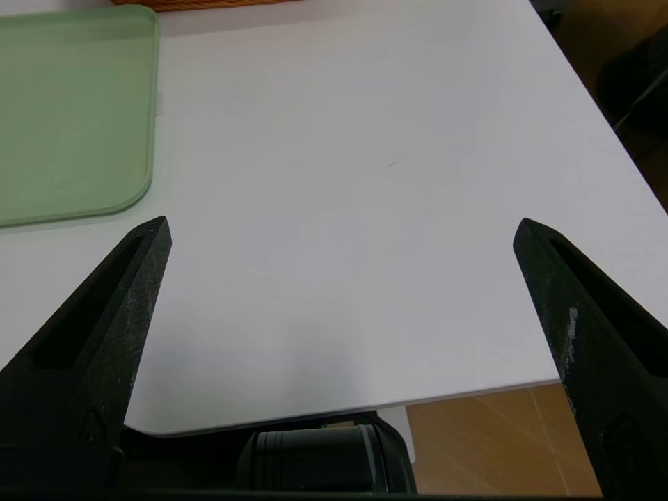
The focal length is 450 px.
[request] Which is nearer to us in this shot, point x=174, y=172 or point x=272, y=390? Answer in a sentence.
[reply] Point x=272, y=390 is closer.
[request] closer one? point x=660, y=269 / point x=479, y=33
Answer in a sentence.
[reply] Point x=660, y=269 is closest.
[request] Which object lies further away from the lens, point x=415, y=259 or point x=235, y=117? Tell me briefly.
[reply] Probably point x=235, y=117.
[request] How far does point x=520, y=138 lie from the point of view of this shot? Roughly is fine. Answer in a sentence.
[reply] The depth is 40 cm.
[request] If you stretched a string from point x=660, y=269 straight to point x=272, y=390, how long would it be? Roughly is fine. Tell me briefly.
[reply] Estimated: 29 cm.
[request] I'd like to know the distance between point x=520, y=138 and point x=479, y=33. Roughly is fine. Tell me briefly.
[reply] Straight line: 14 cm.
